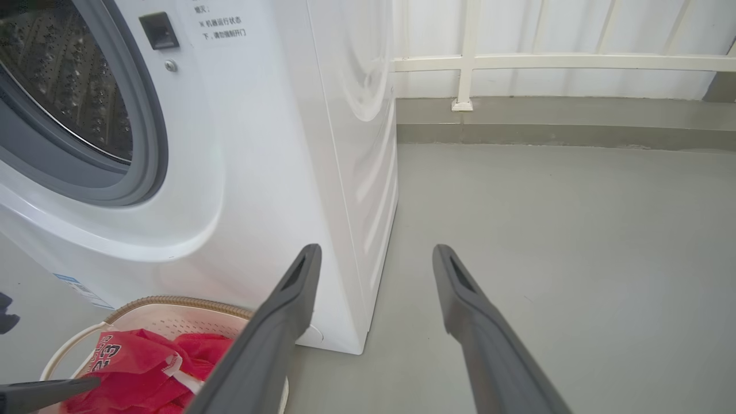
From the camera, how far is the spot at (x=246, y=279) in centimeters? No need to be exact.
approximately 37 centimetres
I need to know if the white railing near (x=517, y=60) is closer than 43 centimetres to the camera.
no
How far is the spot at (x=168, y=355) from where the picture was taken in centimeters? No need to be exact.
approximately 36 centimetres
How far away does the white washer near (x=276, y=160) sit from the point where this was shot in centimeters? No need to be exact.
approximately 23 centimetres
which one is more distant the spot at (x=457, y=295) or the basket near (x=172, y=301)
the basket near (x=172, y=301)
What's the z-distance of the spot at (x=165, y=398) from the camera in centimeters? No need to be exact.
approximately 37 centimetres
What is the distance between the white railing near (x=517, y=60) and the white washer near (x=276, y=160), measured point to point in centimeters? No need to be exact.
approximately 107 centimetres
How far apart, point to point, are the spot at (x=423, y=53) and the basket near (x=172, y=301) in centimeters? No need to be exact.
approximately 114 centimetres
